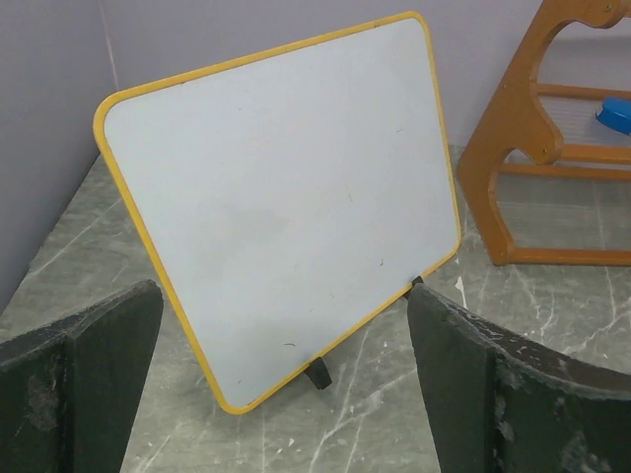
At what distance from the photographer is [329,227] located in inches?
15.82

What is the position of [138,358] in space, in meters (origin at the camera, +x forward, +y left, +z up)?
(0.126, 0.053, -0.037)

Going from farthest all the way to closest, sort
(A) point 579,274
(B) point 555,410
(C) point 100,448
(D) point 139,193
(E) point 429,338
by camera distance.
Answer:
(A) point 579,274, (D) point 139,193, (E) point 429,338, (C) point 100,448, (B) point 555,410

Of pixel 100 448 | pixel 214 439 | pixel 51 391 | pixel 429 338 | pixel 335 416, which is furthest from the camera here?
pixel 335 416

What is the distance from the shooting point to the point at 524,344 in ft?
0.300

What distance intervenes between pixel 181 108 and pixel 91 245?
0.898 feet

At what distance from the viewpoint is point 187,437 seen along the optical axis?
37.8cm

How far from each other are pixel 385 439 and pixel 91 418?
1.183 ft

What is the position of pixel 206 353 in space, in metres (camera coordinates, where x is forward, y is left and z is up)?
(0.339, 0.088, -0.094)

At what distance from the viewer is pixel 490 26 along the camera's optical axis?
57.7 cm

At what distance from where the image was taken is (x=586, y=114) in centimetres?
54.0

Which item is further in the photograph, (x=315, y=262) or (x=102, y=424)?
(x=315, y=262)

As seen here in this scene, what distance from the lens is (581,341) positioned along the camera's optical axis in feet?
1.662

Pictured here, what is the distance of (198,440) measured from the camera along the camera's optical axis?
37.7 cm

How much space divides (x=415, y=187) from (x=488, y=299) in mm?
176

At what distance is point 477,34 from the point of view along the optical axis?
586 millimetres

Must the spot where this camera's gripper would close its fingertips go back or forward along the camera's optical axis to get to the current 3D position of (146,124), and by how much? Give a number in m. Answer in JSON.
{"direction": "forward", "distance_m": 0.139}

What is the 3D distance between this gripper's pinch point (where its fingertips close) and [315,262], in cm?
24.9

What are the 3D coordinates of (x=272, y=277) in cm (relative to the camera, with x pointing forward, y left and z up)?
(37.0, 3.8, -3.6)

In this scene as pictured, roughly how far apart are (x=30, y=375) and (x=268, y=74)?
30.7cm

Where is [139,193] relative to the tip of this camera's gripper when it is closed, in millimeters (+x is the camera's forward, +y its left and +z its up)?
(141, 111, 48)

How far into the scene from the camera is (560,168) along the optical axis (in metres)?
0.692

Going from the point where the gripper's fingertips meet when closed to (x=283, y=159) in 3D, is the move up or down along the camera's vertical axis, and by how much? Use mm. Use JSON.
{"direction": "up", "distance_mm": 84}

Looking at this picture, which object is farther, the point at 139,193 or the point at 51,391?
the point at 139,193

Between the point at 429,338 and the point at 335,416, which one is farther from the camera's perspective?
the point at 335,416

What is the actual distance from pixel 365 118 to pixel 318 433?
0.301 metres

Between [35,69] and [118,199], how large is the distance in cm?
17.2
